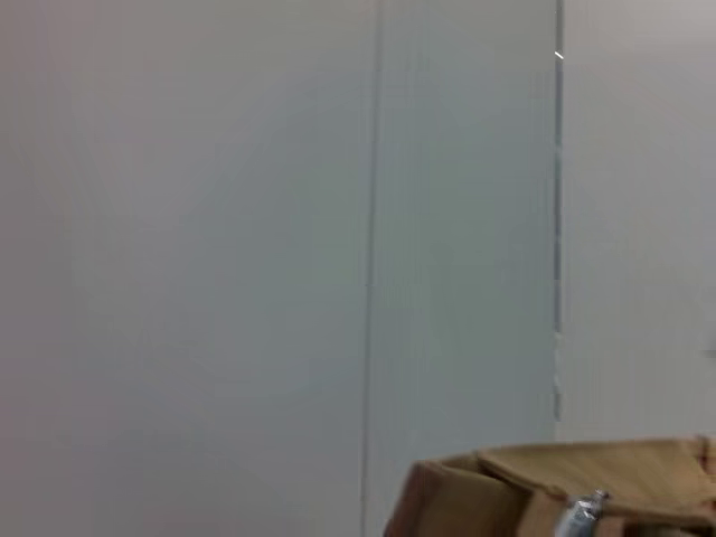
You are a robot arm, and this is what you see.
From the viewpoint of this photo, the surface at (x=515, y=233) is 85.2 centimeters away.
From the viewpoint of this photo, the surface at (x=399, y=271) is 66.2 centimeters away.
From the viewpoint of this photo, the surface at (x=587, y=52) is 93.8 centimeters away.
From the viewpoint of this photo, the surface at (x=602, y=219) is 90.7 centimeters away.
